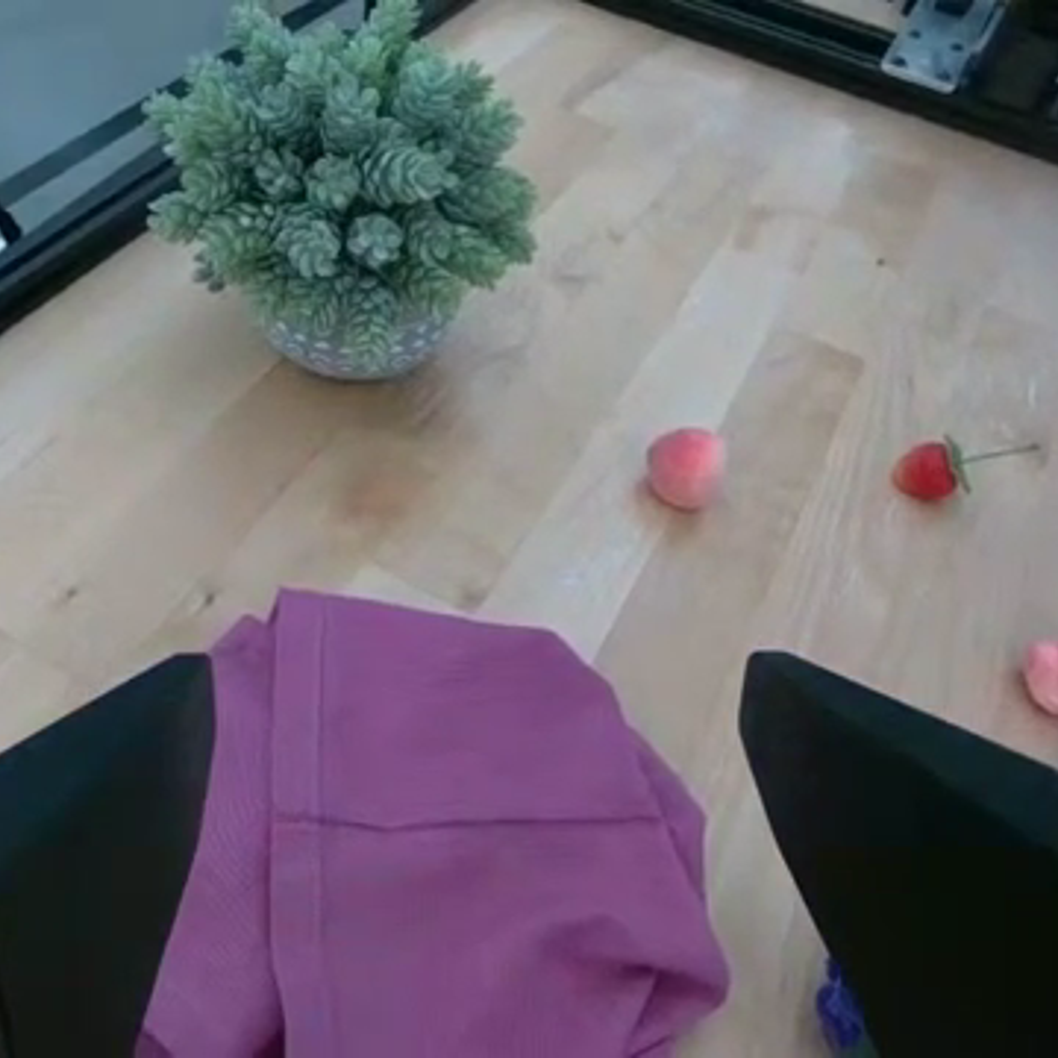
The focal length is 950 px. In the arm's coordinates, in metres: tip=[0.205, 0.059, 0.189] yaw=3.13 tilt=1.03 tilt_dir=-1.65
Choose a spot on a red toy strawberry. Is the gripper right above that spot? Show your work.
Red toy strawberry: pixel (933, 468)
Going straight down, the gripper lands at: (373, 1033)
Gap right in the picture ≈ 0.241 m
Gap up in the picture ≈ 0.227 m
Picture right, in the arm's axes = (cos(yaw), sin(yaw)) = (cos(3.13), sin(3.13)) = (-1.000, 0.012)
Picture up, in the arm's axes = (-sin(yaw), cos(yaw)) = (-0.012, -1.000)
Move = gap right * picture right + gap up * picture up = 0.241 * (-1.000, 0.012) + 0.227 * (-0.012, -1.000) = (-0.244, -0.224) m
Target = tip + move = (0.205, 0.059) + (-0.244, -0.224) = (-0.039, -0.165) m
Length of the move = sqrt((-0.244)^2 + (-0.224)^2) = 0.331 m
Lined up (within 0.02 m)? 0.331 >= 0.02, so no
